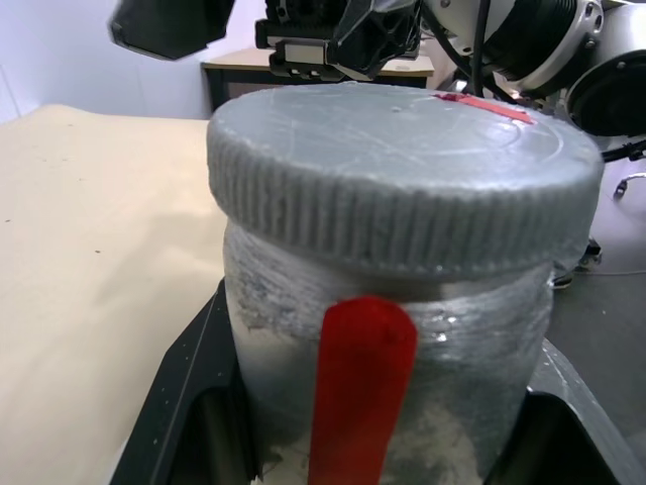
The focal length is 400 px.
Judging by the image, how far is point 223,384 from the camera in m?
0.058

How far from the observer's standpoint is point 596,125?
0.243 m

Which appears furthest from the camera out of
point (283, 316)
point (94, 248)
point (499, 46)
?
point (94, 248)

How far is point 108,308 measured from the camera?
0.263 metres

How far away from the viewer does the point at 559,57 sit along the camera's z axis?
8.93 inches

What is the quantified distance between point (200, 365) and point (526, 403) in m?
0.051

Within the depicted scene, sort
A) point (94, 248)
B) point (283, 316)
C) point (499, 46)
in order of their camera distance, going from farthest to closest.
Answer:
point (94, 248), point (499, 46), point (283, 316)

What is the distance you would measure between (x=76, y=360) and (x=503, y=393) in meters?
0.242

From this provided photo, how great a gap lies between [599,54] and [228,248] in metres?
0.262

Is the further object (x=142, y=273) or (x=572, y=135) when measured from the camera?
(x=142, y=273)

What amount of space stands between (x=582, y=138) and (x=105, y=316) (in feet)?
0.898

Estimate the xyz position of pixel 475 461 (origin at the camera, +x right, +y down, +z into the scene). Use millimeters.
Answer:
(24, 33, 60)

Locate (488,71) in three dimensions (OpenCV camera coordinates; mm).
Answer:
(104, -108, 248)

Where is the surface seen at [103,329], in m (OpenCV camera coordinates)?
(-0.137, 0.054, 0.247)

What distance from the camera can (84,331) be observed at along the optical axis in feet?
0.803

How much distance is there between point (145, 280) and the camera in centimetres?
29.0

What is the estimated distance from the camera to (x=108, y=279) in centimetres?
29.1

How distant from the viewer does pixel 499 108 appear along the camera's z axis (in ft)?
0.226

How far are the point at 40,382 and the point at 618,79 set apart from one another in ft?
1.185

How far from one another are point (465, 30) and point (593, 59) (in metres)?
0.077

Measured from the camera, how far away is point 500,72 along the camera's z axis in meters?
0.245

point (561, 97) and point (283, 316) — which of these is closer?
point (283, 316)

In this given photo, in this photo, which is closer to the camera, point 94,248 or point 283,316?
point 283,316
